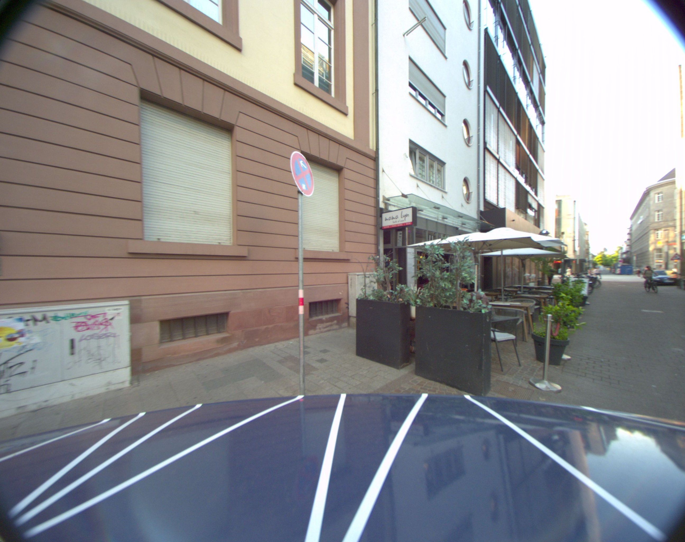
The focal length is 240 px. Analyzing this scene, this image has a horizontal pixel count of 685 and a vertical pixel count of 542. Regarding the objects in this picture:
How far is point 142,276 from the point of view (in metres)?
3.43

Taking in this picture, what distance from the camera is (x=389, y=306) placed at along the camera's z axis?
386cm

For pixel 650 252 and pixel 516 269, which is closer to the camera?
pixel 516 269

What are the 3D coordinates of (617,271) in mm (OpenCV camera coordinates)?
(62834, -483, 55283)

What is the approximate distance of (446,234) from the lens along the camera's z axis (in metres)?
10.3

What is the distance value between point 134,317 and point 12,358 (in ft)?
3.39

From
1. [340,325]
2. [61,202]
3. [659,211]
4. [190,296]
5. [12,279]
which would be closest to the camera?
[12,279]

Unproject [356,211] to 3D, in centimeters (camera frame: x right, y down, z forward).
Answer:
(33, -166, 644)

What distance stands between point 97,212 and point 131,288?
3.46 ft

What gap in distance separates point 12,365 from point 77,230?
1.57 m

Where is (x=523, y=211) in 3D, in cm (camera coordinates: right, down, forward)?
(1535, -528, 2057)

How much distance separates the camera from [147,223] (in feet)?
12.0

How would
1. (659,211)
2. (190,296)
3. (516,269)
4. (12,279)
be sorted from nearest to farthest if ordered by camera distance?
(12,279) → (190,296) → (516,269) → (659,211)

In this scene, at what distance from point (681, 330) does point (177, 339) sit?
12.3 m

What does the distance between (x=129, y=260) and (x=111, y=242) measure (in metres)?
0.30

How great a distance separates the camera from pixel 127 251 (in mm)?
3313

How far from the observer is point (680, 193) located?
2999 cm

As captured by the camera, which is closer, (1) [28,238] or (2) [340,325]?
(1) [28,238]

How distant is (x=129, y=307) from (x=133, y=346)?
534 mm

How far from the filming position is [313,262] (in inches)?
212

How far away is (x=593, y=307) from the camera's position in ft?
35.2

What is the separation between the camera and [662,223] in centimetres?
4768

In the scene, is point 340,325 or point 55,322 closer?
point 55,322
